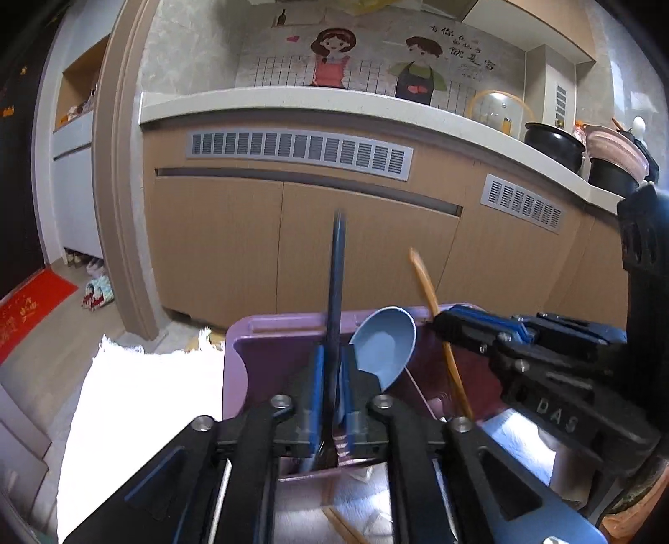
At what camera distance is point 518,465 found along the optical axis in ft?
0.14

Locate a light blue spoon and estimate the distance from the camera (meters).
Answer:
(385, 347), 0.141 meters

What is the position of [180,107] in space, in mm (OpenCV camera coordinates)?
(-409, -474, 478)

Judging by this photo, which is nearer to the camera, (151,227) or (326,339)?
(326,339)

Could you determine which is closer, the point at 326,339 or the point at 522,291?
the point at 326,339

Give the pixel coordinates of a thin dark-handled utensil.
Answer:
(337, 268)

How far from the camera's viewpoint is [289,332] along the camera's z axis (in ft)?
0.45

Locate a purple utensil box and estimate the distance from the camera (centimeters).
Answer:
(251,360), 13.1 centimeters

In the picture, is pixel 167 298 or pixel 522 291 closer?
pixel 522 291

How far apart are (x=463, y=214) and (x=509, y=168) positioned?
0.587 feet

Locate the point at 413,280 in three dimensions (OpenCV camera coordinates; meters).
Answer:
(0.212, -0.012, 0.662)

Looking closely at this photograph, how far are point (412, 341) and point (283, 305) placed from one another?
2.179 feet

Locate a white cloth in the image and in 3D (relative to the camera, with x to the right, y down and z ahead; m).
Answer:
(138, 397), at (-0.177, 0.102, 0.167)

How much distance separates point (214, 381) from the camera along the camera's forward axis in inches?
8.15

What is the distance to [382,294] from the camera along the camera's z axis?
0.70 m

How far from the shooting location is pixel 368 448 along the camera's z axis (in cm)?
6.2

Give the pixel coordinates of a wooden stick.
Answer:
[343, 527]

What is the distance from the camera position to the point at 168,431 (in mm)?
152

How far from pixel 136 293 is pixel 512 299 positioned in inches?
48.40

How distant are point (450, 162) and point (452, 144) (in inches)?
1.80

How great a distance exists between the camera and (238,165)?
1.890 feet

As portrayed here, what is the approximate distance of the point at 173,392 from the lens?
18.5 centimetres
